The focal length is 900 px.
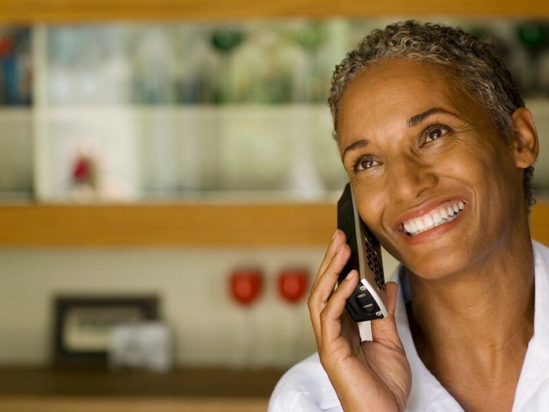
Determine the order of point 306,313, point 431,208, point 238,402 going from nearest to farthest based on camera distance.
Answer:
point 431,208 < point 238,402 < point 306,313

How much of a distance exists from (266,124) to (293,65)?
189 mm

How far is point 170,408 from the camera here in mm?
2436

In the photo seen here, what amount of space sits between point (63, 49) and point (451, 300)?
1.79 metres

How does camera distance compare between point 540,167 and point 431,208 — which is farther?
point 540,167

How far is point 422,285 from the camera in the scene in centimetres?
125

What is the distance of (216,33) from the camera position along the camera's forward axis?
263 cm

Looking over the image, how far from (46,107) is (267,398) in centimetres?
107

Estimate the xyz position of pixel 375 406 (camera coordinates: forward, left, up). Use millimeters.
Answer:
(1097, -124, -245)

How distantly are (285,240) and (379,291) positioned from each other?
1.39 m

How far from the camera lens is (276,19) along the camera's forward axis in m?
2.59

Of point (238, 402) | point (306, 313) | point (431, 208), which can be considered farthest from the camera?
point (306, 313)

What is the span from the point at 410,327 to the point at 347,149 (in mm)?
293

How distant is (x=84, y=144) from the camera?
2.65 metres

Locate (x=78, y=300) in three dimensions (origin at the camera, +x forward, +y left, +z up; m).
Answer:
(2.94, 0.65, -0.31)

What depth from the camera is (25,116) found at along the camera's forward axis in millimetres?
2670

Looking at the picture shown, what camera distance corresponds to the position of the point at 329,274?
3.86ft

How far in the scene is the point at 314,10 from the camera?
2.54 meters

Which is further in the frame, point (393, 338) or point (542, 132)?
point (542, 132)

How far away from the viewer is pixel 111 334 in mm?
2854

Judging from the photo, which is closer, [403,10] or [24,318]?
[403,10]

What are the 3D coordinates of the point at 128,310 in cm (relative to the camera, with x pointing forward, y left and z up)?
(290, 47, -34)

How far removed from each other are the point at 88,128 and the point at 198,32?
430 millimetres
